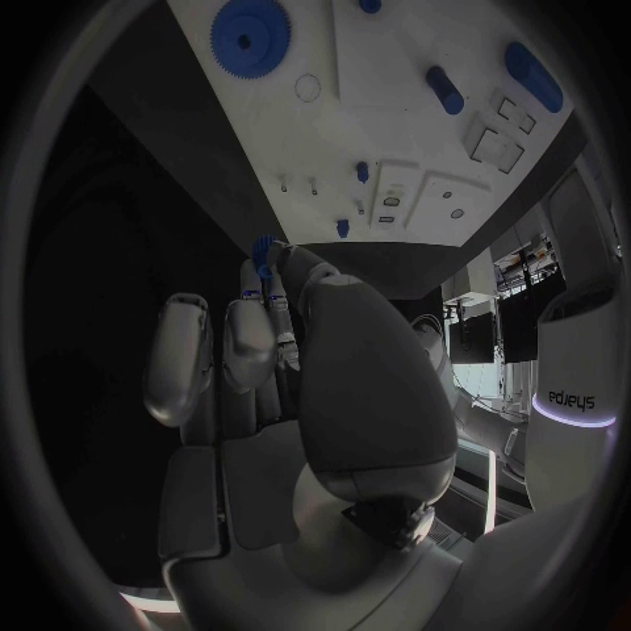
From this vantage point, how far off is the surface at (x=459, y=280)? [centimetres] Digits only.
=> 116.2
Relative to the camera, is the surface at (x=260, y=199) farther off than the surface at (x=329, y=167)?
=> Yes
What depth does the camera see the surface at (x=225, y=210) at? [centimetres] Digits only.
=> 26.2
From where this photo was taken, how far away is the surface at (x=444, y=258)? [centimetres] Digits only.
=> 35.4
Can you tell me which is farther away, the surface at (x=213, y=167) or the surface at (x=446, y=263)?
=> surface at (x=446, y=263)
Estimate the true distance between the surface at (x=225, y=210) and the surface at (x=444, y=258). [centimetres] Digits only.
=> 48.6
